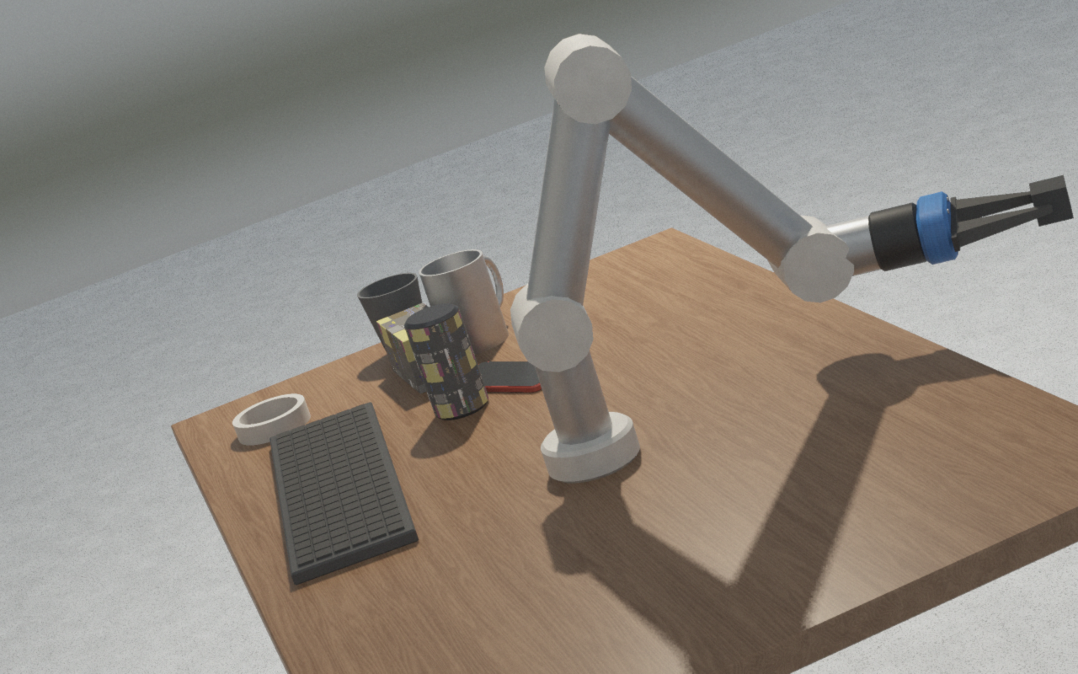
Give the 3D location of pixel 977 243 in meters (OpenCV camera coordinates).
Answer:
(0.995, -0.213, 4.308)

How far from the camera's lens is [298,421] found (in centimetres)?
231.9

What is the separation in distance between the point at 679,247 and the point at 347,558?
84.4 centimetres

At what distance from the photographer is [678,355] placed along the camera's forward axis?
7.085 feet

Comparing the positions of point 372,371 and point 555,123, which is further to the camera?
point 372,371

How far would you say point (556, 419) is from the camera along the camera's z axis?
1.904 meters

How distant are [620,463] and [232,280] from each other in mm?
4356

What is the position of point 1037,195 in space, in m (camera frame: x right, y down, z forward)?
(0.498, -0.142, 1.892)

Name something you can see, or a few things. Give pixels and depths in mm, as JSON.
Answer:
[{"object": "can", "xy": [446, 361], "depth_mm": 2155}, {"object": "mug", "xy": [470, 294], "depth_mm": 2361}]

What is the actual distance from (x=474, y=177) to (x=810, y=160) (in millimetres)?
1457

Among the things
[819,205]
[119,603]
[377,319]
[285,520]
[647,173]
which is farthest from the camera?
[647,173]

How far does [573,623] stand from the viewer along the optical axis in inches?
63.71

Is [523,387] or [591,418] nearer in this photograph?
[591,418]

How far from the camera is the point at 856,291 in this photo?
4.253m

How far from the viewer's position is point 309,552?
1898 millimetres

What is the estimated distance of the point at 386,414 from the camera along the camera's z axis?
227.3 cm

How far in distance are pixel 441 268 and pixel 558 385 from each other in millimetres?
578

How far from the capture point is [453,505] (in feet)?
6.382
